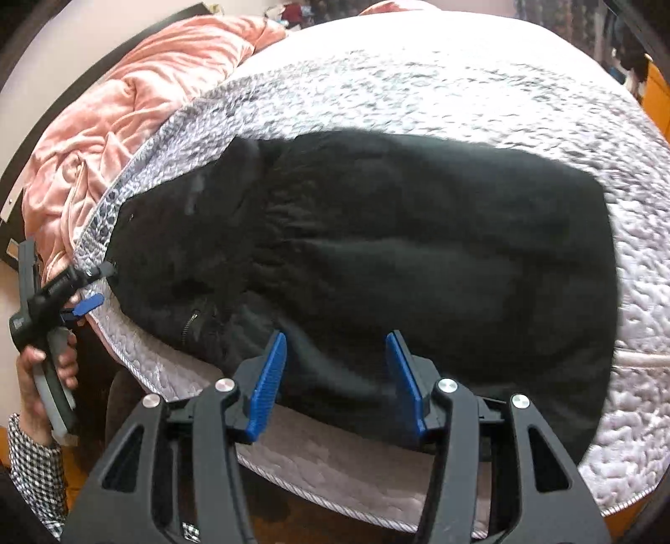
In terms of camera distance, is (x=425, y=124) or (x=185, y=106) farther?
(x=185, y=106)

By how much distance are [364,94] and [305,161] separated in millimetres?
237

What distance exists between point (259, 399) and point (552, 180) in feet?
0.651

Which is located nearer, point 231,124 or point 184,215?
point 184,215

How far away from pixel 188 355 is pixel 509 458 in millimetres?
277

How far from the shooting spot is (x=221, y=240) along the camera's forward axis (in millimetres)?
233

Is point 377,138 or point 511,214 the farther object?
point 377,138

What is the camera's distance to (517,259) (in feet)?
0.401

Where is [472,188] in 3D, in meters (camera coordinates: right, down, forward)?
(0.080, -0.053, 0.136)

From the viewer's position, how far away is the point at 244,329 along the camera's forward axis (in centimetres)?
18.1

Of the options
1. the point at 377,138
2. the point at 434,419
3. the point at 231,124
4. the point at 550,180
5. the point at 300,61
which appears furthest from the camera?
the point at 300,61

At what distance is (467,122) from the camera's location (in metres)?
0.243

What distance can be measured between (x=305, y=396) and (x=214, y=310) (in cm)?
12.0

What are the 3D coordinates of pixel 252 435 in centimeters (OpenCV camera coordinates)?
(-2.5, 4.6, 6.1)

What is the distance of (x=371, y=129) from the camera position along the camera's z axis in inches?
10.81

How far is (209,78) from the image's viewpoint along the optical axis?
63.9 cm

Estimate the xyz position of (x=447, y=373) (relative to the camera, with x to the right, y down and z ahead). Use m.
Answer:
(0.062, 0.056, 0.132)

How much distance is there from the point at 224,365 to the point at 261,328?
5.0 centimetres

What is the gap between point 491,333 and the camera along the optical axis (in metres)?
0.123

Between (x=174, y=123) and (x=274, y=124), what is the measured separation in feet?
1.353

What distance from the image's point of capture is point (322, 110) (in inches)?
13.11

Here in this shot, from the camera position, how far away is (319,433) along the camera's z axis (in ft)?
0.561

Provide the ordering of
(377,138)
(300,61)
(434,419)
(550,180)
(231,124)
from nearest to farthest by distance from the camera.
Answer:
(434,419) → (550,180) → (377,138) → (231,124) → (300,61)
